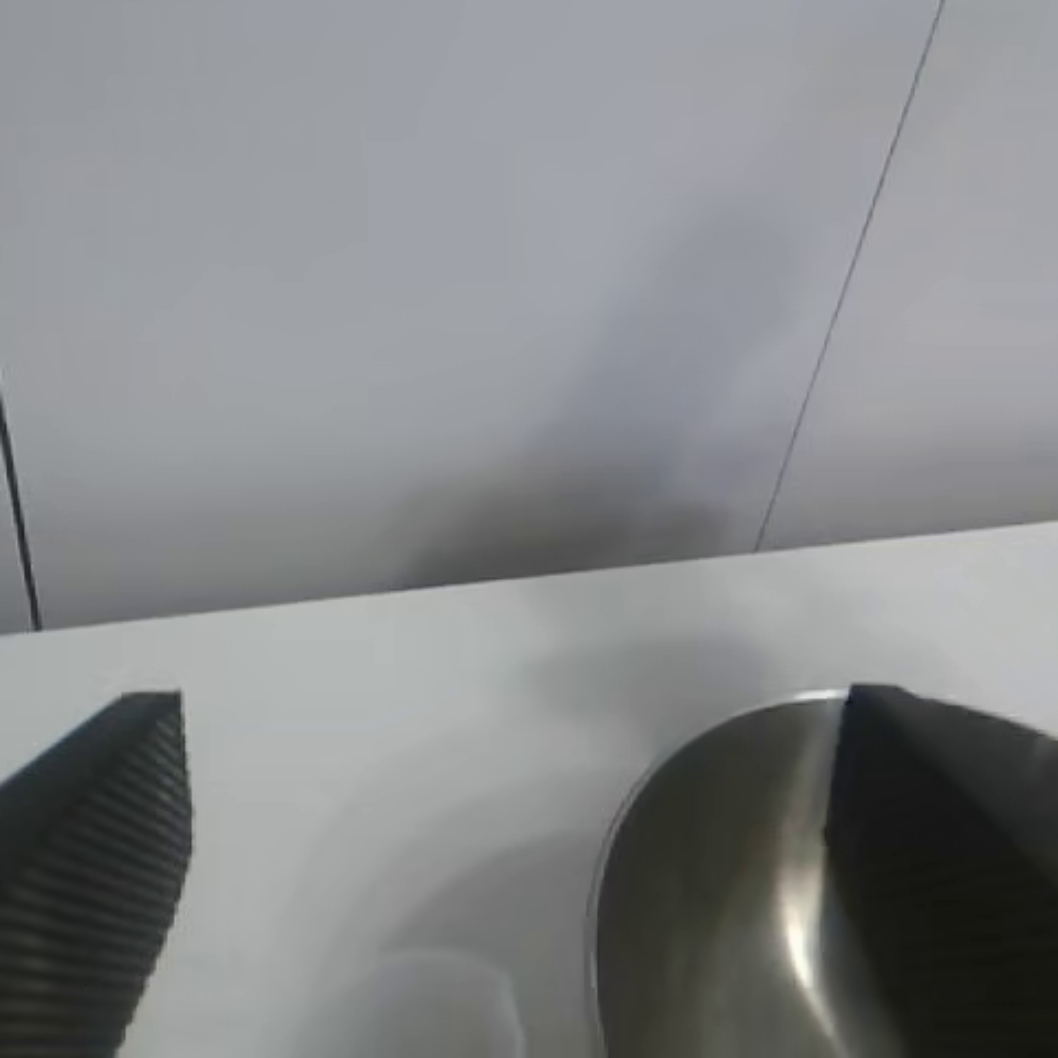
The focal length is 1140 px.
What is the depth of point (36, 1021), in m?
0.087
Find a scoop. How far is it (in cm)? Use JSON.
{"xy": [433, 1003], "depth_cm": 35.4}
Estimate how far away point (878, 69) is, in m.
0.493
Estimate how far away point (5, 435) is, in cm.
48.6
